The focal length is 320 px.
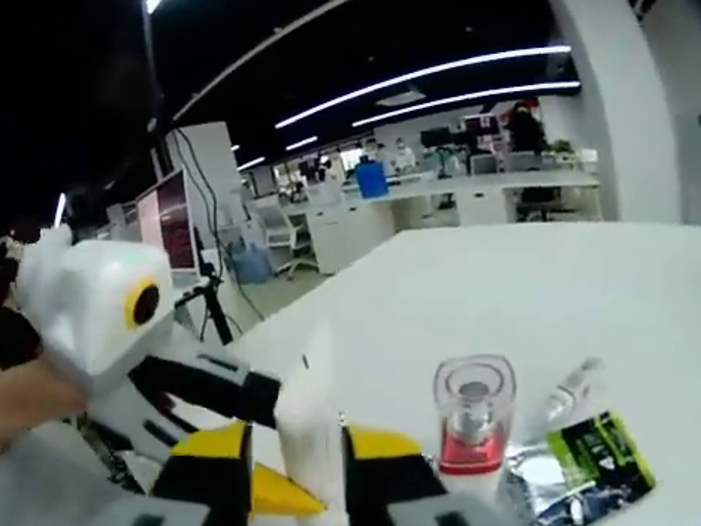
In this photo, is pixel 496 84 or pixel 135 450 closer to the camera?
pixel 135 450

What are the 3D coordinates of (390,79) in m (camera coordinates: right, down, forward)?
(0.723, -2.821, 4.255)

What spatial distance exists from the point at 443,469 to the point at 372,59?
4.649m

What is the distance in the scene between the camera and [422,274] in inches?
28.71

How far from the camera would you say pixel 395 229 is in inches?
122.69

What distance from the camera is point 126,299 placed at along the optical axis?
0.113 meters

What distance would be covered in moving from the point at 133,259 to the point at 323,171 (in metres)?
5.221

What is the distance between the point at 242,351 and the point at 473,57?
185.94 inches

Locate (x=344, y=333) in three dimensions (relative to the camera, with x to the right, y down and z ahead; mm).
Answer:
(-9, 123, 539)

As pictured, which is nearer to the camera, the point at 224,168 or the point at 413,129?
the point at 224,168

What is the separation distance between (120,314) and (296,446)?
0.099 metres

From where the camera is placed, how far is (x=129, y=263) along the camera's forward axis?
0.119m

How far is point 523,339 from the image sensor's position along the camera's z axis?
391 millimetres

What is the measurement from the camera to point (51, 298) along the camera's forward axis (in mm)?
93

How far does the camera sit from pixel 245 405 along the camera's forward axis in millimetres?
164

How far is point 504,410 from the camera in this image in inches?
4.66

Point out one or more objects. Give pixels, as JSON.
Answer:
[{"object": "small clear bottle", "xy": [571, 378]}, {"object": "white table", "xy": [661, 319]}]

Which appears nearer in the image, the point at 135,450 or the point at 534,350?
the point at 135,450
